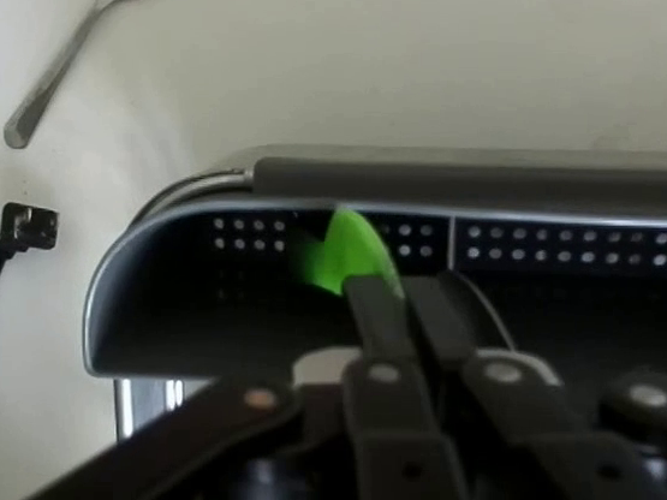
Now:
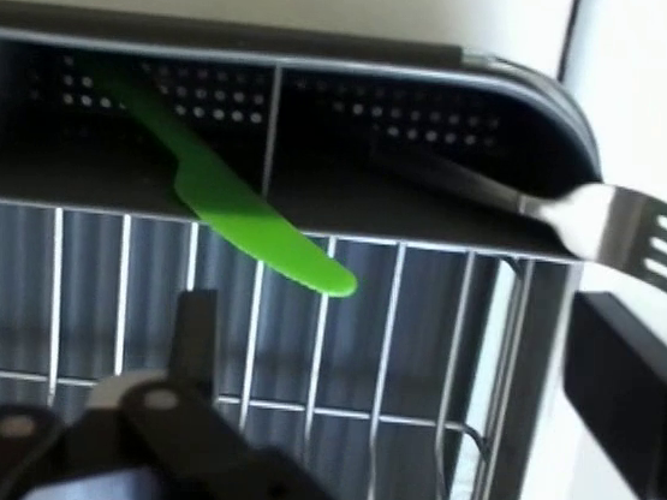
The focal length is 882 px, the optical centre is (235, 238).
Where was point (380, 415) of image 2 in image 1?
out of view
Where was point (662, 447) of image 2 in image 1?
on the gripper
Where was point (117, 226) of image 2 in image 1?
hidden
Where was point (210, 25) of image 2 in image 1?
out of view
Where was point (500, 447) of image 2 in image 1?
out of view
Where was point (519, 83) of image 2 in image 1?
out of view
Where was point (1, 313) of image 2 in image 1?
hidden
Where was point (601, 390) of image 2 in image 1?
on the gripper
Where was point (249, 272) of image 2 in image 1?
out of view
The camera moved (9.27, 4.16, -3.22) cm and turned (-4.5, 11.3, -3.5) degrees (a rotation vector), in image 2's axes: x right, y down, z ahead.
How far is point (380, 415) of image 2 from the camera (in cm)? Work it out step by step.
In image 1: out of view, so can't triangulate
Depth ≈ 40.9 cm
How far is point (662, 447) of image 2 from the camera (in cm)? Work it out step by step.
In image 1: it moves with the camera, so can't triangulate
Depth ≈ 13.2 cm
